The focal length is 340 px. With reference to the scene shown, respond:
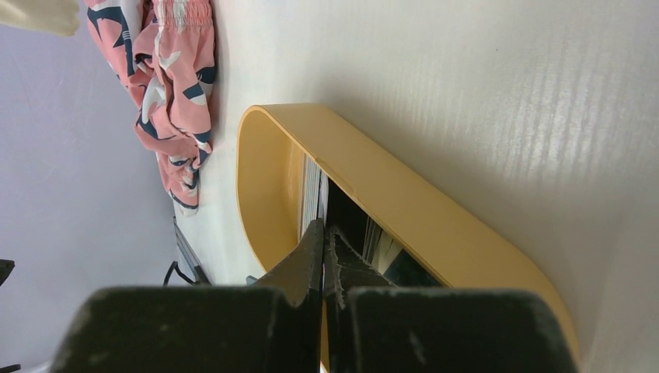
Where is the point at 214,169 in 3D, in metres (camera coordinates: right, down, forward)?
(-0.143, -0.024, 0.423)

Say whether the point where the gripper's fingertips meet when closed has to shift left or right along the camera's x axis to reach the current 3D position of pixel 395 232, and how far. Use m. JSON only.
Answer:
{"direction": "right", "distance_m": 0.023}

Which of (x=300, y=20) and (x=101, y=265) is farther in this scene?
(x=101, y=265)

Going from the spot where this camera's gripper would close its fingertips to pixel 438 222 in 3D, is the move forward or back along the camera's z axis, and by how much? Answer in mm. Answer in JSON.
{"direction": "back", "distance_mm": 35}

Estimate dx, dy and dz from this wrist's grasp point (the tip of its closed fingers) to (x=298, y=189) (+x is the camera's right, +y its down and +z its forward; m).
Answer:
(-0.018, -0.016, 0.078)

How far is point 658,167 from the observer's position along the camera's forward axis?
0.273 ft

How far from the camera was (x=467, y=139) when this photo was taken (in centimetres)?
12.5

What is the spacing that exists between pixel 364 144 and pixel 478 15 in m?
0.066

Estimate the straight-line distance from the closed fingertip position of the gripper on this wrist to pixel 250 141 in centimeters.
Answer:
8.5

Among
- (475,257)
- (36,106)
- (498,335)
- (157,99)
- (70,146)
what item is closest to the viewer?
(498,335)

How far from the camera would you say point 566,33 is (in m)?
0.093

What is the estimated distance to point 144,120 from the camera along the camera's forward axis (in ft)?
1.242

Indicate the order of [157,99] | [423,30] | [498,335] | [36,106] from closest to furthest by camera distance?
1. [498,335]
2. [423,30]
3. [157,99]
4. [36,106]

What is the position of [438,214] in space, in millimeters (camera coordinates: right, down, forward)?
(39, 10, 119)

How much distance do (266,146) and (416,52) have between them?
110mm

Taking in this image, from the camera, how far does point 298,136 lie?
147mm

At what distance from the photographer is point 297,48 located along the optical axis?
0.688ft

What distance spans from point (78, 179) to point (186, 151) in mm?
390

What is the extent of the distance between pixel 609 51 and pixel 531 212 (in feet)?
0.164

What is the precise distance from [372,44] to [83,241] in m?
0.786

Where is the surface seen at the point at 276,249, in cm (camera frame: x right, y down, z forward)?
(-3.4, 4.0, 22.1)

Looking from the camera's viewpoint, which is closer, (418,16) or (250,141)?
(418,16)

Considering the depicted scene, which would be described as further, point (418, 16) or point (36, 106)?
point (36, 106)

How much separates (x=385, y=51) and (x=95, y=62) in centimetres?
68.3

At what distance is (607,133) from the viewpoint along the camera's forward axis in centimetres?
9.0

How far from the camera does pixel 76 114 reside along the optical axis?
630mm

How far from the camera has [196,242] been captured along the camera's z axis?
620mm
